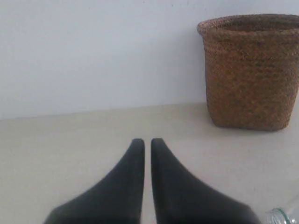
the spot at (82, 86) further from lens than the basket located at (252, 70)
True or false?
True.
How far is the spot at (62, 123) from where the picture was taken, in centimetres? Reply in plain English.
The spot at (62, 123) has a depth from the camera of 62.6 centimetres.
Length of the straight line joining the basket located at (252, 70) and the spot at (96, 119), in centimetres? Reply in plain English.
The Euclidean distance from the basket located at (252, 70) to the spot at (96, 119) measures 40.4 centimetres.
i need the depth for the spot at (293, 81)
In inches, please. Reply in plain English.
In camera coordinates, the spot at (293, 81) has a depth of 18.7 inches.
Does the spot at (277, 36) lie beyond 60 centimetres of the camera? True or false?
False.
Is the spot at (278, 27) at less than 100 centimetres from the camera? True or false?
True.
